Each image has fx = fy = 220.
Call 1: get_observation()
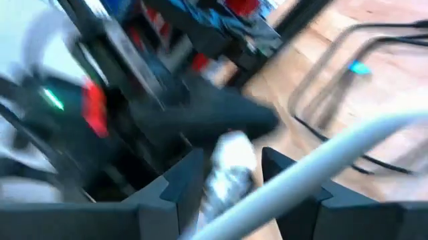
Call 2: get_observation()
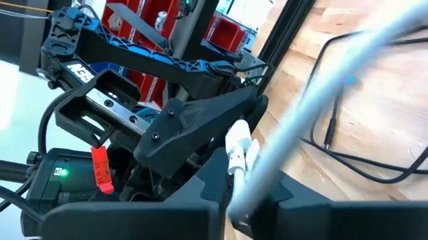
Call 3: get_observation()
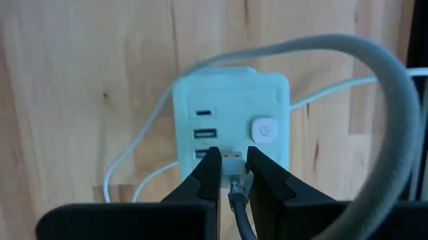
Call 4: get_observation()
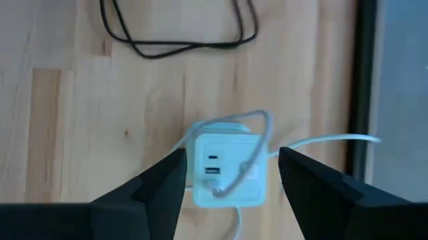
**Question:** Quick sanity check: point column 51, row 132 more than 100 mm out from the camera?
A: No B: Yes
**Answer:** B: Yes

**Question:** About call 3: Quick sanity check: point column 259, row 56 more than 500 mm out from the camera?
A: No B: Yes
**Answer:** A: No

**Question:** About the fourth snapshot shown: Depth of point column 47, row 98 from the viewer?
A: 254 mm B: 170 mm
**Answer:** A: 254 mm

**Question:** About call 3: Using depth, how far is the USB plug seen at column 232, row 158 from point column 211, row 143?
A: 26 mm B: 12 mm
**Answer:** A: 26 mm

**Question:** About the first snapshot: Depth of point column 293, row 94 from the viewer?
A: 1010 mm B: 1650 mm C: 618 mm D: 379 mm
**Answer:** D: 379 mm

